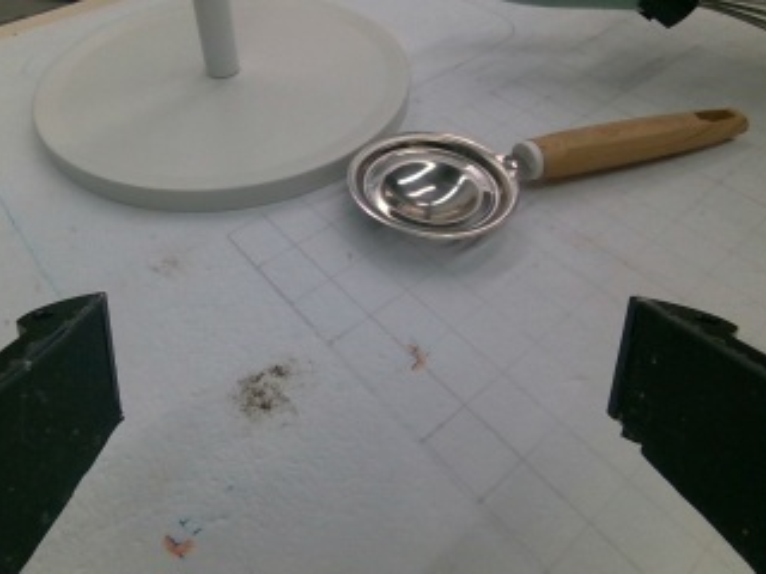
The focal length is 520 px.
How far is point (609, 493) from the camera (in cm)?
15.5
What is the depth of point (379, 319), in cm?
19.7
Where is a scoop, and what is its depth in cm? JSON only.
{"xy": [432, 185], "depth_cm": 22.6}
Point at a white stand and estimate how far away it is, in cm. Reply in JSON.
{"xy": [175, 137], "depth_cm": 25.7}
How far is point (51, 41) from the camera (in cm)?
34.9
